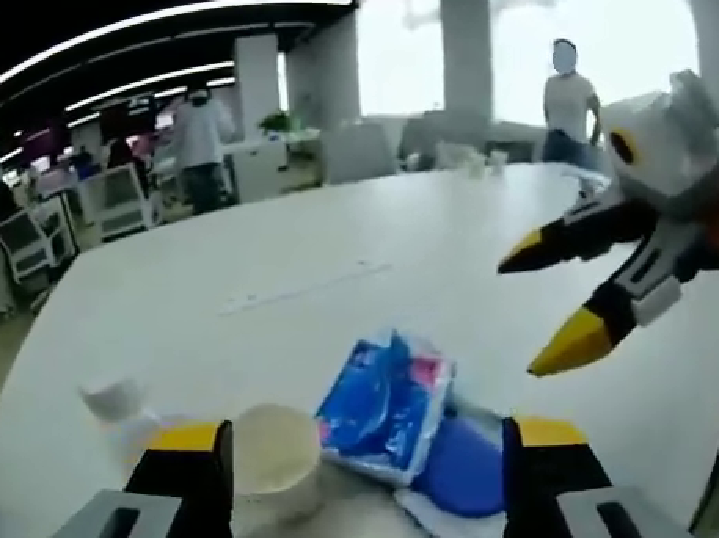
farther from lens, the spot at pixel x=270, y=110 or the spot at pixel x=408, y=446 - The spot at pixel x=270, y=110
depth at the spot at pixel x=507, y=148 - 7.2ft
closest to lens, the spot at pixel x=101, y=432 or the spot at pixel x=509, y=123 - The spot at pixel x=101, y=432
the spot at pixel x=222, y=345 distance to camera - 1.3ft
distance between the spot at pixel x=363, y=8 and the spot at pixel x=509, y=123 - 9.0ft
